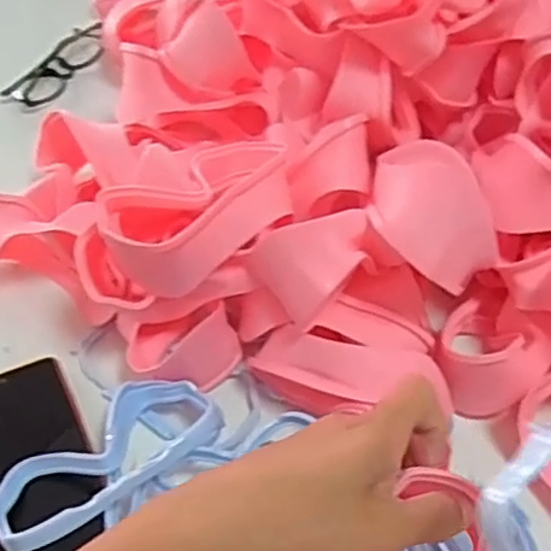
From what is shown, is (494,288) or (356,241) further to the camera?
(494,288)

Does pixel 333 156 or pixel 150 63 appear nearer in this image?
pixel 333 156

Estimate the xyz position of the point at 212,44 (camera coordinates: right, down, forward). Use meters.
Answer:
(-0.047, -0.175, 0.602)

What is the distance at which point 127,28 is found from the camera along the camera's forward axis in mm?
755

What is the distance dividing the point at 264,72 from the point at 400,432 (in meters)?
0.405

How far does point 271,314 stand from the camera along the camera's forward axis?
509mm

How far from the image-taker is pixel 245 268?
0.502 metres

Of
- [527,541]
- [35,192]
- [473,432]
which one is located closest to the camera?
[527,541]

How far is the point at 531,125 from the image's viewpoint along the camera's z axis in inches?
21.19

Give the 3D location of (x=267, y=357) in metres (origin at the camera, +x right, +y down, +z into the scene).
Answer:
(-0.005, 0.057, 0.510)

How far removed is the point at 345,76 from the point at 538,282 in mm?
209

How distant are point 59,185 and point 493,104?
35.2 cm

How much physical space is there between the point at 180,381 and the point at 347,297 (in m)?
0.129

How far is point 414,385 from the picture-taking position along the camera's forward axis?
0.329m

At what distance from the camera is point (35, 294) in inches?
23.78

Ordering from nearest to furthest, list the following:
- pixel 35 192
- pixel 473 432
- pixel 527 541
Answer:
pixel 527 541, pixel 473 432, pixel 35 192

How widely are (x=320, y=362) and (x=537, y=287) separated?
156 mm

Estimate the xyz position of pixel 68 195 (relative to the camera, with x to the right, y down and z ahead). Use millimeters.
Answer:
(-158, -59, 593)

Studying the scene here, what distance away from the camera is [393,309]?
0.510 metres

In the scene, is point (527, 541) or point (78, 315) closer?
point (527, 541)

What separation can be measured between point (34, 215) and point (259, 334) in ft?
0.627

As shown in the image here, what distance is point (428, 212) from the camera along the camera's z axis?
455 mm

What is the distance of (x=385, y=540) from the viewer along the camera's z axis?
287 millimetres
